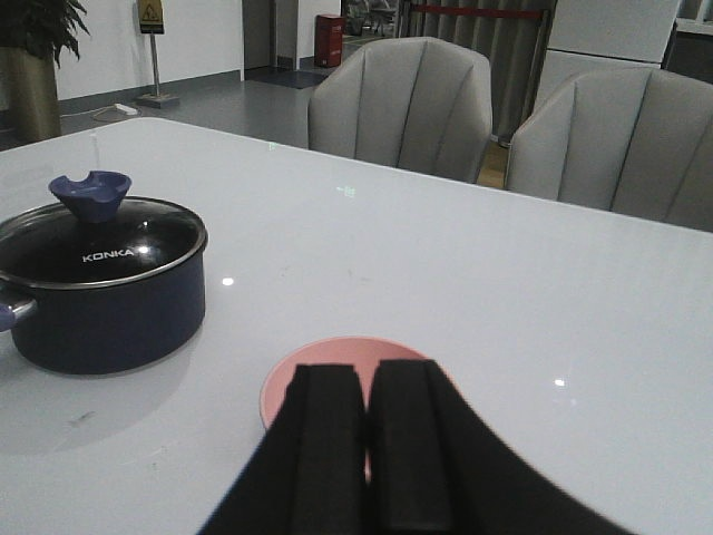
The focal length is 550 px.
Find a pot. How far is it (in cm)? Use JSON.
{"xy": [103, 287], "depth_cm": 40.5}
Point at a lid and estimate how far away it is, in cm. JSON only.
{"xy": [50, 250], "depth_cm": 43.4}
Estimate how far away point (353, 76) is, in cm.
143.4
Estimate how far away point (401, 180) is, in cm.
92.9
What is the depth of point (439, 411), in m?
0.095
